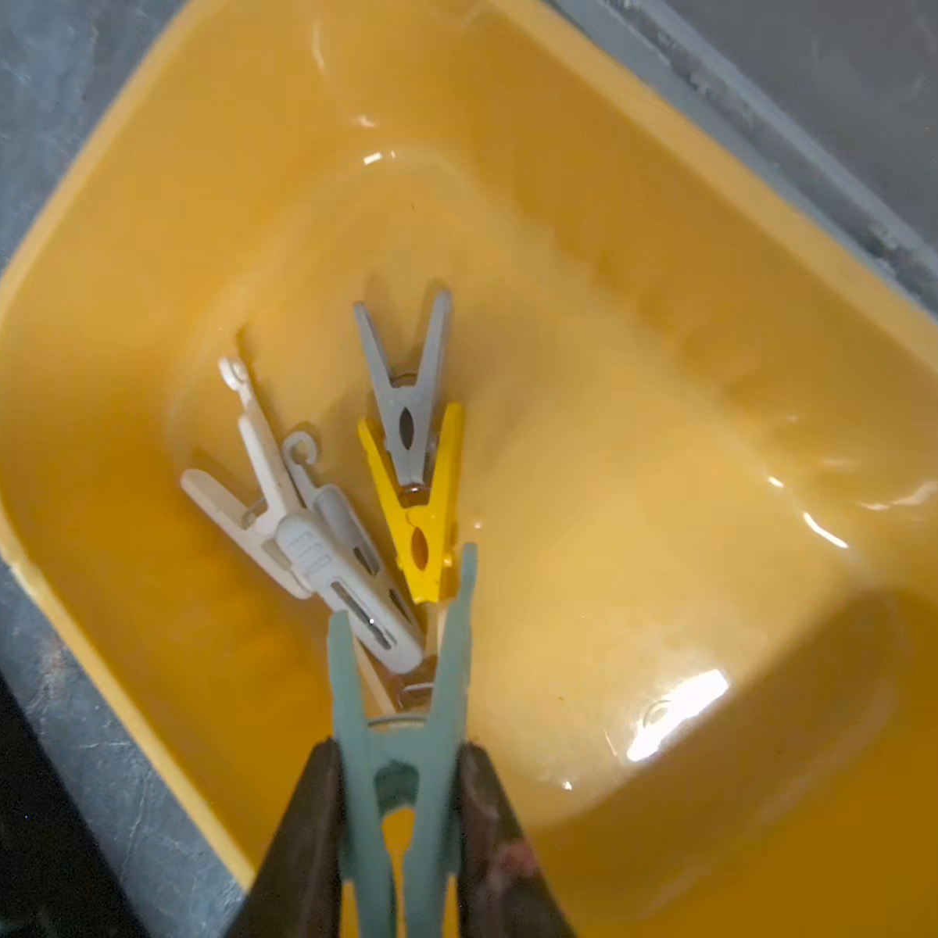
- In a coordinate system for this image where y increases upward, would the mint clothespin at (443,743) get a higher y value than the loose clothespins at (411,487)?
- No
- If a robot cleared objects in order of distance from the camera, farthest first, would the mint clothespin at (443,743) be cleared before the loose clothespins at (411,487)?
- No
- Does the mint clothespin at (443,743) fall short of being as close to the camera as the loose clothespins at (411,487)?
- No
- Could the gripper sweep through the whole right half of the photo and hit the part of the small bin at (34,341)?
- No
